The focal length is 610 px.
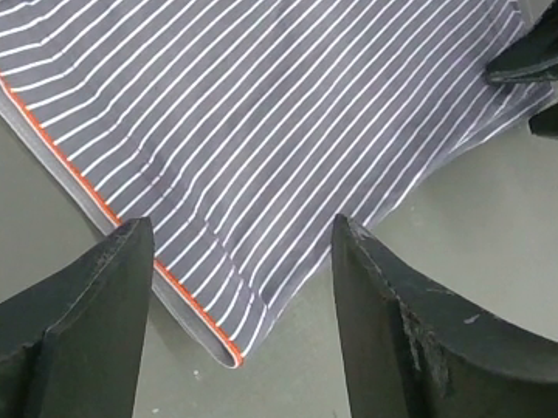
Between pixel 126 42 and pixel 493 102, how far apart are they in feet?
0.636

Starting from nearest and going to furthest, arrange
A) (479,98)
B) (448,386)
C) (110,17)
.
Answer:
(448,386), (110,17), (479,98)

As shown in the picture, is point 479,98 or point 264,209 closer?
point 264,209

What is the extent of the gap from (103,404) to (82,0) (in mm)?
182

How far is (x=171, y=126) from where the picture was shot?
0.813 ft

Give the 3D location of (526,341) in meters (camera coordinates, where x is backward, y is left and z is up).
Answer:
(-0.080, -0.031, -0.017)

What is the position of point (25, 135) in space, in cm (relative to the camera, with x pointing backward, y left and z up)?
(-22.3, 9.7, 2.8)

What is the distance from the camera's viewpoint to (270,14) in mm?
268

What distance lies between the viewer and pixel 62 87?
229 millimetres

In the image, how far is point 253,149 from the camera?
264 millimetres

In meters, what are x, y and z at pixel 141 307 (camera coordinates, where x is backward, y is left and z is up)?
(-0.136, 0.031, -0.022)

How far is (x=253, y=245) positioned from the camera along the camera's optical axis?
10.37 inches

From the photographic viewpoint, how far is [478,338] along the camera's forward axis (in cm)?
8.1

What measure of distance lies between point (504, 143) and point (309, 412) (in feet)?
0.562

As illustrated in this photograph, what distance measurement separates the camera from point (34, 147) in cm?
22.5

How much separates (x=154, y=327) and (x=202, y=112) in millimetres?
91

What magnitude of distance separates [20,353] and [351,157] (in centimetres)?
22.9

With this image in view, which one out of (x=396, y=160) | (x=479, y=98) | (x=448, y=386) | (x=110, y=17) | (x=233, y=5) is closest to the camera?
(x=448, y=386)

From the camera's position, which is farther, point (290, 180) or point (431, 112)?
point (431, 112)

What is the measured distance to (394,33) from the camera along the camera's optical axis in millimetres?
297

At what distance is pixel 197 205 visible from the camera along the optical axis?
25.3cm

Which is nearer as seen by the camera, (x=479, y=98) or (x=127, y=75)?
(x=127, y=75)

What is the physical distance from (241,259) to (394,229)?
0.261ft
